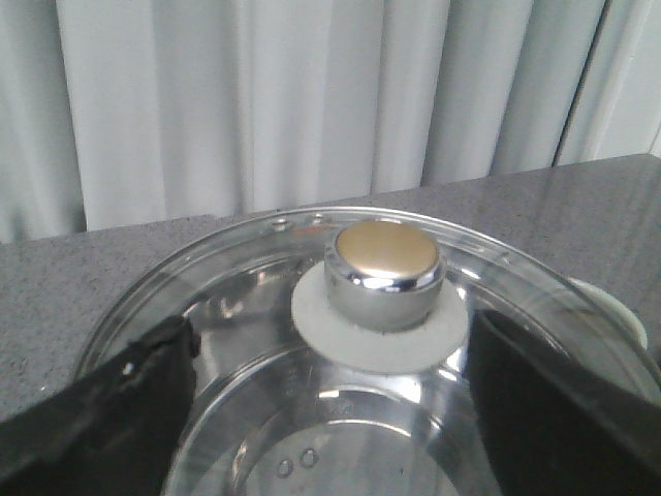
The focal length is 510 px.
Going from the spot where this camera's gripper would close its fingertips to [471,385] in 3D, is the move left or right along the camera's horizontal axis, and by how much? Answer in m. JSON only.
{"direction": "right", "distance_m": 0.031}

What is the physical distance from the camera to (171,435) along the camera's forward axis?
0.097 m

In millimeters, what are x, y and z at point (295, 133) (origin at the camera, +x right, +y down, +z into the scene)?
(-39, -103, 558)

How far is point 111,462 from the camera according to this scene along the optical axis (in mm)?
72

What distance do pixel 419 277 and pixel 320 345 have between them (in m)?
0.042

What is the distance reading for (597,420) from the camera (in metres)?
0.069

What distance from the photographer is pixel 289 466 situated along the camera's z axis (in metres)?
0.262

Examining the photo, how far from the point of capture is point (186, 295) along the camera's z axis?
26.4 cm

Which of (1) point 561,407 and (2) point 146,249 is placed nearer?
(1) point 561,407

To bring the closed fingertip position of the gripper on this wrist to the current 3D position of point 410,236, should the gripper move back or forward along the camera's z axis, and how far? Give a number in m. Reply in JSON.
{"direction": "forward", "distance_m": 0.073}

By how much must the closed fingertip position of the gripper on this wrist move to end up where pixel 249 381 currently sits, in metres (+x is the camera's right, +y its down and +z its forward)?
(-0.045, 0.053, 0.169)

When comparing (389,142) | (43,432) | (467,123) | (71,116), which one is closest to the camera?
(43,432)

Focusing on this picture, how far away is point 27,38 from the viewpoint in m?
0.435

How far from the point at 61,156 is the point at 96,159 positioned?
32 millimetres

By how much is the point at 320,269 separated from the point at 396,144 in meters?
0.446

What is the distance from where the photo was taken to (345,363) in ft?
0.560

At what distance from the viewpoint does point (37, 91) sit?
0.459m

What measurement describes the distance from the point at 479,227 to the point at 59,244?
17.86 inches

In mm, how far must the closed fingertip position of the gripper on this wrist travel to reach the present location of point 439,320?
79

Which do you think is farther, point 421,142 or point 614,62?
point 614,62

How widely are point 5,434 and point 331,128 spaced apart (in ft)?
1.700

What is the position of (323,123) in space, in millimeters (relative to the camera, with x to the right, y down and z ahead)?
(-8, -113, 556)

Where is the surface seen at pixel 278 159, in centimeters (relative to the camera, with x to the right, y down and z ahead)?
(-5.9, -7.6, 57.0)

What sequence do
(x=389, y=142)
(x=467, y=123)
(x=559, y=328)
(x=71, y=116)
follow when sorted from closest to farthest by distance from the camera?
(x=559, y=328) → (x=71, y=116) → (x=389, y=142) → (x=467, y=123)

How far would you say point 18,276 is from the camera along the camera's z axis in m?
0.465

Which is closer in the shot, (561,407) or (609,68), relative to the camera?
(561,407)

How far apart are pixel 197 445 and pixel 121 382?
0.197 metres
